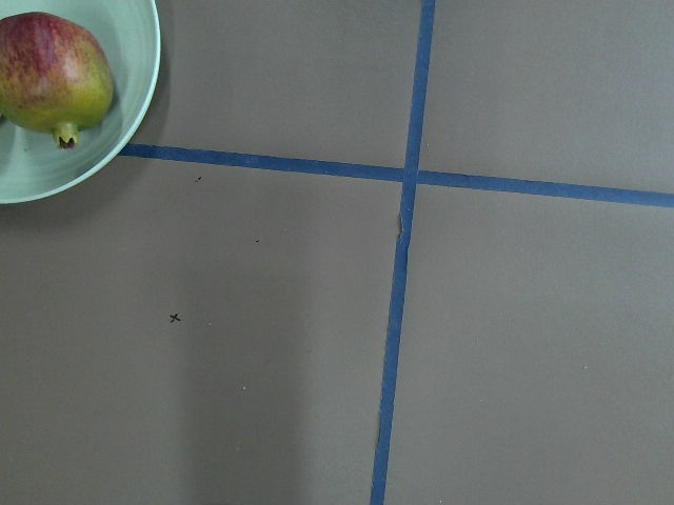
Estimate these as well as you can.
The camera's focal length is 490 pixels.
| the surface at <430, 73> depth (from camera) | 36.8 cm |
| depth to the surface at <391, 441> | 36.7 cm |
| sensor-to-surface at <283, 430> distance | 36.8 cm |
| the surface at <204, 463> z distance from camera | 36.9 cm |
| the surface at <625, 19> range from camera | 36.6 cm |
